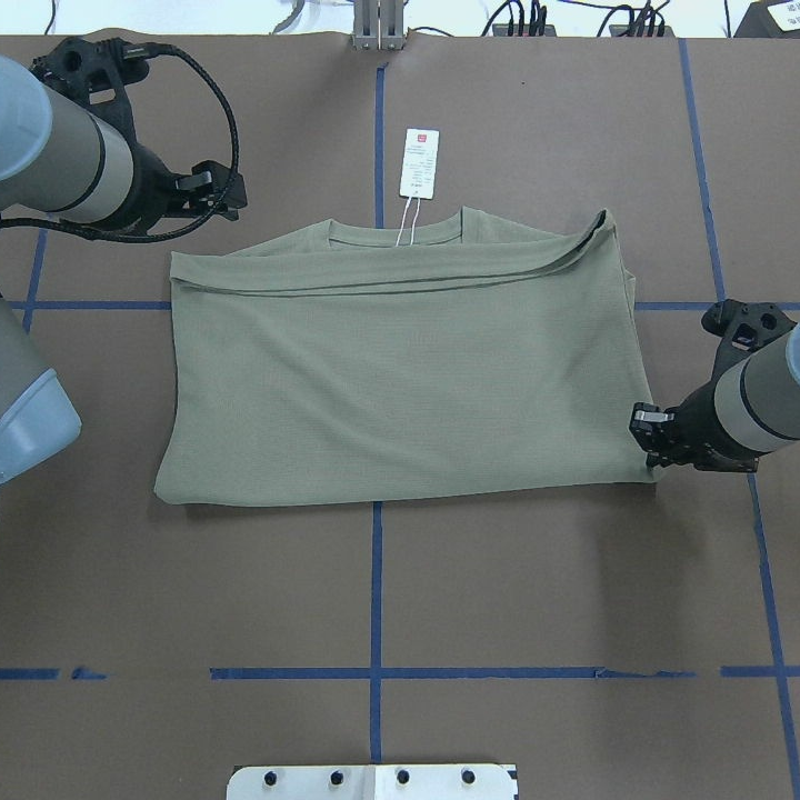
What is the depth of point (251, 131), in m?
0.984
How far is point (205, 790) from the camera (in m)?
0.716
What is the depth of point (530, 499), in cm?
82.1
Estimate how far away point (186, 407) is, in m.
0.826
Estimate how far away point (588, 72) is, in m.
1.024
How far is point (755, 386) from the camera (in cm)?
57.1
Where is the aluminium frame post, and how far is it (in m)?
(378, 25), 0.994 m
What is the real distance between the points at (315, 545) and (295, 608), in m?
0.065
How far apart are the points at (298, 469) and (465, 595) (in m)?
0.215
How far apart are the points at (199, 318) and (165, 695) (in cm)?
39.7
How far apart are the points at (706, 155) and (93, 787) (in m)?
0.980
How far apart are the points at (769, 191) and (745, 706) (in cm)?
60.4
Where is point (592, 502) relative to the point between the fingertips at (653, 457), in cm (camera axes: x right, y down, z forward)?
-6.1, 4.9, 1.2
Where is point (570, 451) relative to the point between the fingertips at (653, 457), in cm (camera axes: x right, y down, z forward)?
-8.4, -0.5, 1.3
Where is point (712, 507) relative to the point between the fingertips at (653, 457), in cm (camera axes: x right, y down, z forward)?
6.6, 5.4, 1.1
